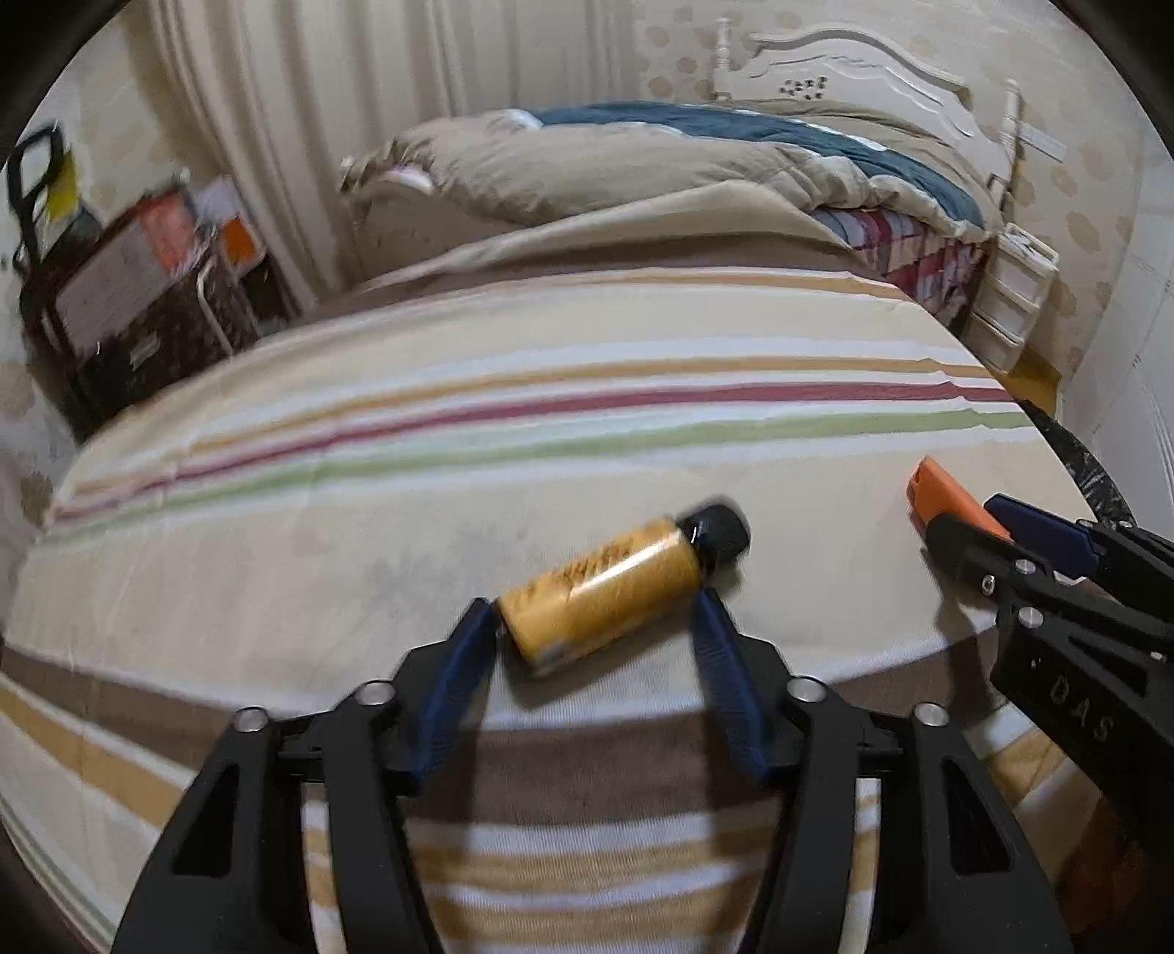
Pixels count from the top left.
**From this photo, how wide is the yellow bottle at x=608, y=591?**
About 2.3 cm, judging by the image.

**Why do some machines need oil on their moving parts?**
Oil reduces friction between the moving parts, so they wear less and run cooler.

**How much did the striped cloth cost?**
I can't tell what the striped cloth cost from a photo.

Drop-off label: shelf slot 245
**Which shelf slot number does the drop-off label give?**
The label gives shelf slot 245.

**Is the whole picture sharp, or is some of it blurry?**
Some of it is blurry, including the gripper's fingers and the things at the left side of the room.

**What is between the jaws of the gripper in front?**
A small yellow bottle with a black cap

